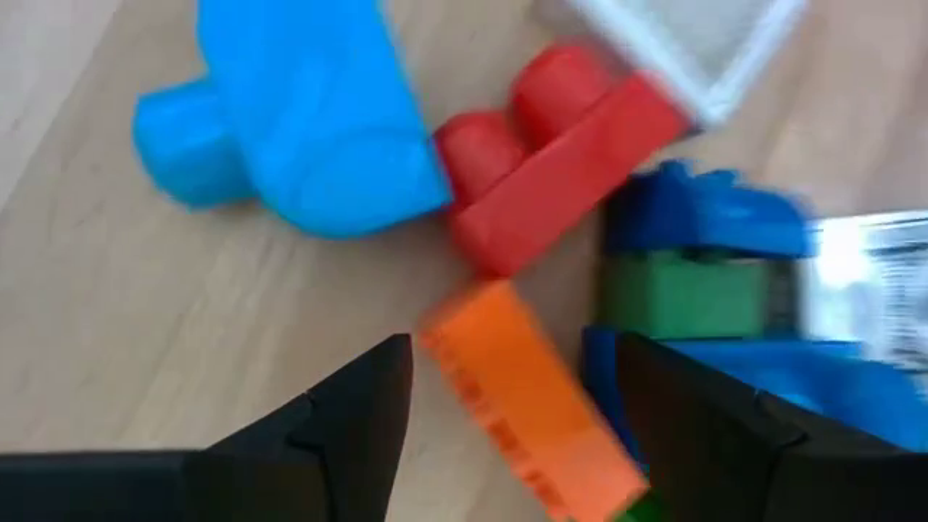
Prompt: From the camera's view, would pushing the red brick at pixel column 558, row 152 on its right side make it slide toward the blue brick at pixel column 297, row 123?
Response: yes

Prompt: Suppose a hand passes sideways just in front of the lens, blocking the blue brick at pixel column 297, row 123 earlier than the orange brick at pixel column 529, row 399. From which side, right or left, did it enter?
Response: left

